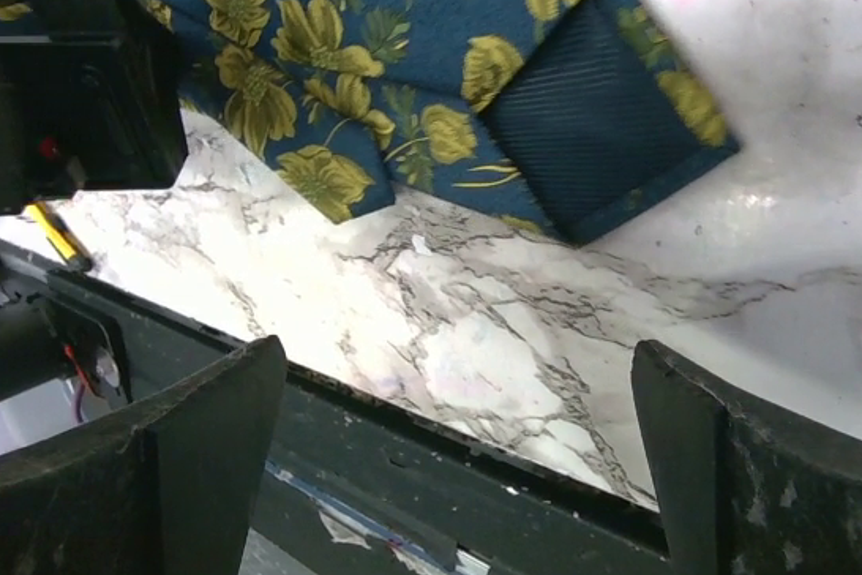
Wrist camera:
the yellow pencil fingertip range (millimetres) ... 358
